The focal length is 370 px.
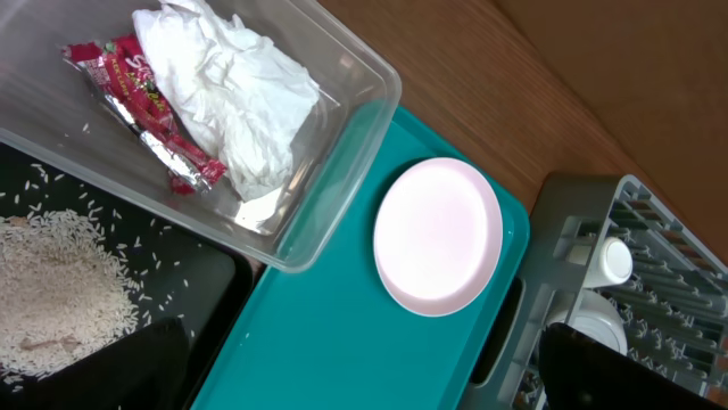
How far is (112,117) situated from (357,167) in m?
0.21

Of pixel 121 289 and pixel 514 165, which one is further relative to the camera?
pixel 514 165

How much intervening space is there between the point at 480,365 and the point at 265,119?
15.88 inches

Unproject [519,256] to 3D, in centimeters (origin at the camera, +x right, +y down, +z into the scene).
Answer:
(20.8, 6.9, 50.0)

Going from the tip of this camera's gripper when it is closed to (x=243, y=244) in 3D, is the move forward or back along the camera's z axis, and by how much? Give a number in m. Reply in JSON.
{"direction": "forward", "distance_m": 0.197}

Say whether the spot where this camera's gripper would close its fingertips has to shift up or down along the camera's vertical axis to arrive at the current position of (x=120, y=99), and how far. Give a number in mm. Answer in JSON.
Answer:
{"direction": "up", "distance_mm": 112}

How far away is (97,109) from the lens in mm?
298

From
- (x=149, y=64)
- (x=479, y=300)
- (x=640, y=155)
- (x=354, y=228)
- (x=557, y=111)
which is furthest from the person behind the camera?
(x=640, y=155)

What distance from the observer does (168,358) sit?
0.284 feet

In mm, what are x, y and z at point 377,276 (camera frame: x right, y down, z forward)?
(13, 80, 423)

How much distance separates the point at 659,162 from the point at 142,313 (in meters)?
0.74

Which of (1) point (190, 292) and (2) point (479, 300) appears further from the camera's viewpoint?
(2) point (479, 300)

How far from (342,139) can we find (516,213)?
272 millimetres

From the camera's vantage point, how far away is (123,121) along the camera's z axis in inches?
10.75

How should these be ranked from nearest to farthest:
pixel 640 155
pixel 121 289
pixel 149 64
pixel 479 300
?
pixel 149 64
pixel 121 289
pixel 479 300
pixel 640 155

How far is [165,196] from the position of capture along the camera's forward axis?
31.6cm

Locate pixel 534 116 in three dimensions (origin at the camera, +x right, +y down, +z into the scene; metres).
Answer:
(0.238, -0.126, 0.520)

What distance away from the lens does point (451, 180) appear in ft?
1.45

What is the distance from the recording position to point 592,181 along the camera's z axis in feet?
1.56

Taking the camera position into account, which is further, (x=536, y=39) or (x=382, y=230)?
(x=536, y=39)

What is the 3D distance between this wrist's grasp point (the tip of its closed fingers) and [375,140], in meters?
0.22

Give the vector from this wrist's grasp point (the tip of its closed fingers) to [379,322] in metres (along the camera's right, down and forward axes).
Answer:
(0.017, 0.101, 0.332)

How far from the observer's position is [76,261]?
298mm

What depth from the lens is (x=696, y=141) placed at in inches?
20.47

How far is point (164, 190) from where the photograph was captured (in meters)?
0.32

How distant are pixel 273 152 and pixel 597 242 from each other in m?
0.38

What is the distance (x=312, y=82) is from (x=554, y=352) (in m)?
0.32
